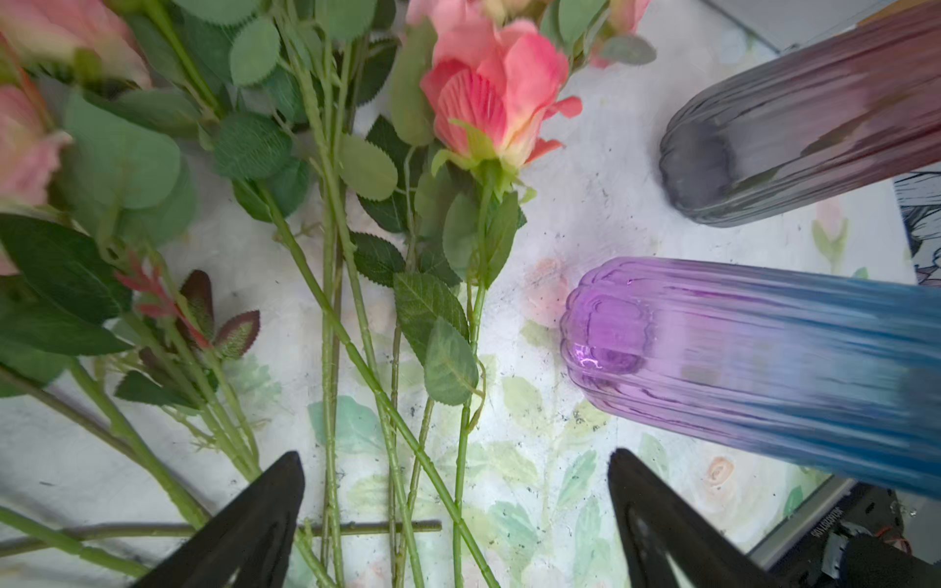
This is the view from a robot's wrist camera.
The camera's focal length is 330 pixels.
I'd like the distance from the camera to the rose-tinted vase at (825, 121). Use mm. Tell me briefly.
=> About 189 mm.
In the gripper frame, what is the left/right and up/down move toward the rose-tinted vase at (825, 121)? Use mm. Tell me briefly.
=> 210 mm to the right and 81 mm up, roughly.
